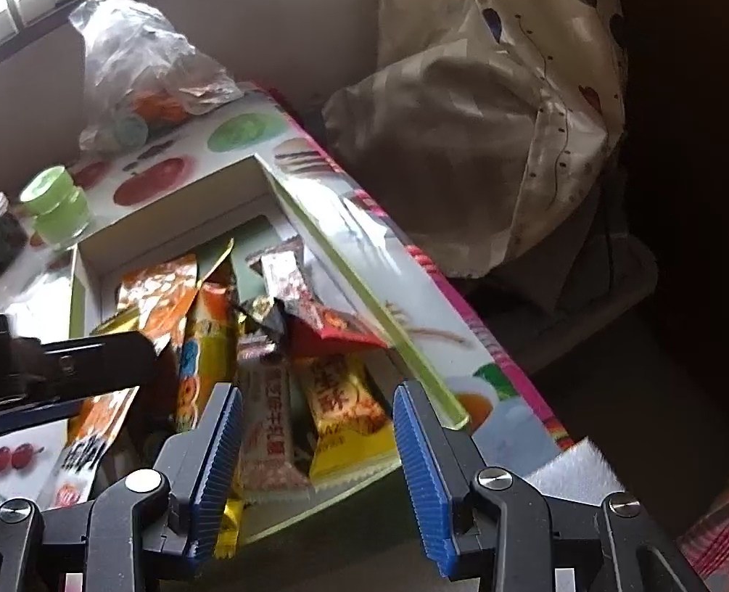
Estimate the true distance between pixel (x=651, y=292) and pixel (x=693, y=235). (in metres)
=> approximately 0.134 metres
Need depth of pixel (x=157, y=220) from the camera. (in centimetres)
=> approximately 28.8 centimetres
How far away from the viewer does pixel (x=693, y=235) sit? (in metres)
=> approximately 0.604 metres
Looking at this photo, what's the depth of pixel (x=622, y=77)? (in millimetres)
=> approximately 449 millimetres
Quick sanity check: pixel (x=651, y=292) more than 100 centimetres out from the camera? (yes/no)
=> no
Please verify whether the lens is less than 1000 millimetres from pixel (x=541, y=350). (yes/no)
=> yes
